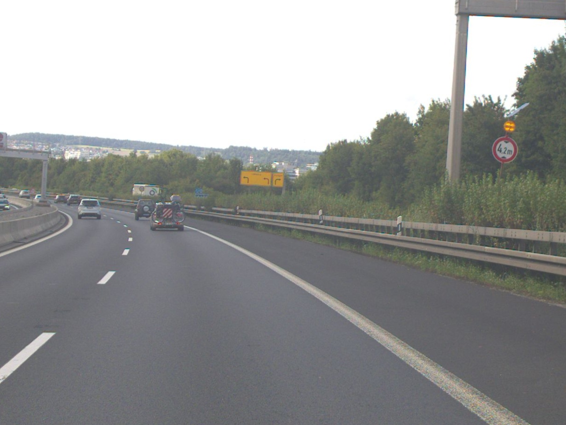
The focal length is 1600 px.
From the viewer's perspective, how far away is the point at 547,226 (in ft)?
108

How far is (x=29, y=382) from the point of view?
1368 cm

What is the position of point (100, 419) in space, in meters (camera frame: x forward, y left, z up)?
(11.36, 1.30, -1.47)

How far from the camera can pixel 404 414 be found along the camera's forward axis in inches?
466

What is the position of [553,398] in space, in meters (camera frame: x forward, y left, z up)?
(13.01, -2.20, -1.50)

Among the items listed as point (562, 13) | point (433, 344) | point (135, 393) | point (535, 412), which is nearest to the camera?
point (535, 412)

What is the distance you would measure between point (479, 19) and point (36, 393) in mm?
36798

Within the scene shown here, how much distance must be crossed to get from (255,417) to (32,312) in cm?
1106

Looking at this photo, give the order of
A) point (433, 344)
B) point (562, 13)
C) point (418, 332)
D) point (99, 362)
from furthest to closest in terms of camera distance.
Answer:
point (562, 13), point (418, 332), point (433, 344), point (99, 362)

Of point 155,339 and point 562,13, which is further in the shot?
point 562,13

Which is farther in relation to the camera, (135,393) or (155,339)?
(155,339)

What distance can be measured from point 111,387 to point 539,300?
1373cm

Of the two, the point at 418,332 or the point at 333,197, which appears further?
the point at 333,197

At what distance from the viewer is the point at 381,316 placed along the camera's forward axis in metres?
22.1

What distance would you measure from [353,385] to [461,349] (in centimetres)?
391

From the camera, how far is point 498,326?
20.2 metres

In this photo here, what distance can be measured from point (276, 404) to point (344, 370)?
2670 millimetres

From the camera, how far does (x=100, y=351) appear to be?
1636cm

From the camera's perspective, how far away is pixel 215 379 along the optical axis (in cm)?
1392

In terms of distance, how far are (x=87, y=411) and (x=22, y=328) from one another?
7.58 metres

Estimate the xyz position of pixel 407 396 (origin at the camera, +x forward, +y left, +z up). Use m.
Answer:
(12.84, -1.00, -1.47)

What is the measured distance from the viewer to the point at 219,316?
71.6 feet

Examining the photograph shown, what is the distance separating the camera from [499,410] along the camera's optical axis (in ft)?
39.5
